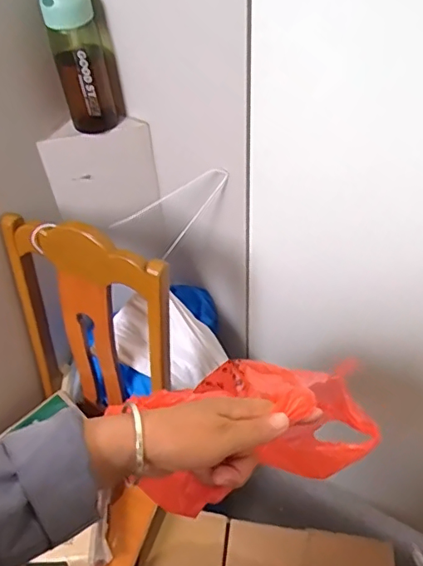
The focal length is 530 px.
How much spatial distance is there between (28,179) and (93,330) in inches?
10.13

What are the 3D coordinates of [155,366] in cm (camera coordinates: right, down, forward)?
(-8.4, 12.6, 79.4)

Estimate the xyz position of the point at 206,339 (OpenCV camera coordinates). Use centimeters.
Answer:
(-0.9, 10.1, 94.6)

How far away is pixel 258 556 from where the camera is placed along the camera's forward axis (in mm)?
985

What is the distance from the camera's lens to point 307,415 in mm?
439

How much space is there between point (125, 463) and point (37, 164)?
23.01 inches

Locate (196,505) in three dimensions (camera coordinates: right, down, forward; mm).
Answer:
(-13, 188, 442)

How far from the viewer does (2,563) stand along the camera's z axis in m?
0.349

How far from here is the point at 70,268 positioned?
2.470 feet

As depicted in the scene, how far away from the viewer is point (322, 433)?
2.087ft

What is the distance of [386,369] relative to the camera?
1.025 meters

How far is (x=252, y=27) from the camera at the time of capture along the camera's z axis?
0.597 meters

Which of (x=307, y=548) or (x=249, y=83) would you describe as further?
(x=307, y=548)

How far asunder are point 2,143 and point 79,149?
0.373ft

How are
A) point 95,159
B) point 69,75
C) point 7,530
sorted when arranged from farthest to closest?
point 95,159, point 69,75, point 7,530

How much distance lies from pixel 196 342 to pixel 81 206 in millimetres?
309

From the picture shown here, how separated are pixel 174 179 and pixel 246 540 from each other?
68.7 cm

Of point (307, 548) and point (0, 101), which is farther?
point (307, 548)

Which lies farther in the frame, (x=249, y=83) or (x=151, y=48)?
(x=151, y=48)

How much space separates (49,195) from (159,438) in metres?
0.603

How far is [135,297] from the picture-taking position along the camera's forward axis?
2.885ft

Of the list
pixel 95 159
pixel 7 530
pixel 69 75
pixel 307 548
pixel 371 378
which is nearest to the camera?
pixel 7 530

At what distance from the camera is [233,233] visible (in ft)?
2.779
